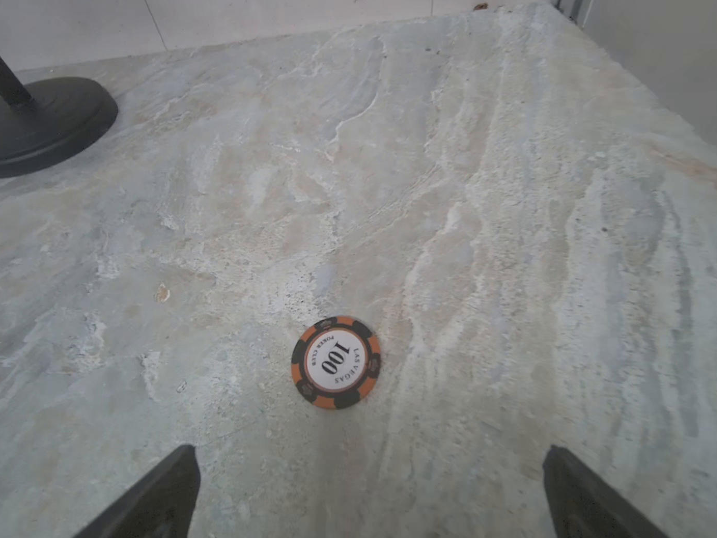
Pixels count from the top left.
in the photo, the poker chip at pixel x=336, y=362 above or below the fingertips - Above.
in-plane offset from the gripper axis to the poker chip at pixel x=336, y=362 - 1.6 centimeters to the left / 2.1 centimeters down.
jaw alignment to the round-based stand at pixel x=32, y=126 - 27.0 centimeters to the left / 5.5 centimeters up.
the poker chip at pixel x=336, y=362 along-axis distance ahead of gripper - 6.0 centimeters.
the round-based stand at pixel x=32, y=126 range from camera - 27.8 centimeters.
